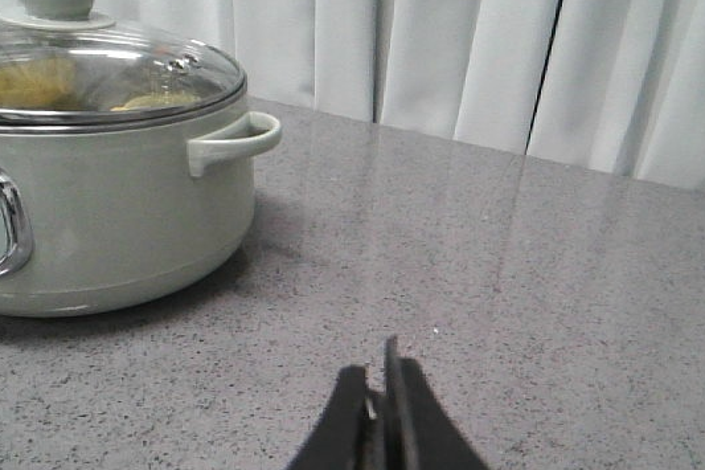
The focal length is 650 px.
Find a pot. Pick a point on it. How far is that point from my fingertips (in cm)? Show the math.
Where the fingertips would meet: at (385, 413), depth ≈ 11.7 cm
Pot: at (106, 138), depth ≈ 36.2 cm
Forward = object depth - fingertip depth = 36.2 - 11.7 = 24.5 cm
Right of the fingertips ≈ -14.8 cm
Down from the fingertips ≈ -8.5 cm
Total distance = sqrt(forward^2 + right^2 + down^2) = sqrt(24.5^2 + (-14.8)^2 + (-8.5)^2) = 29.9 cm
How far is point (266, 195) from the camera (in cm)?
62.4
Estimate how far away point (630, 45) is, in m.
0.710
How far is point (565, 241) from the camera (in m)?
0.599
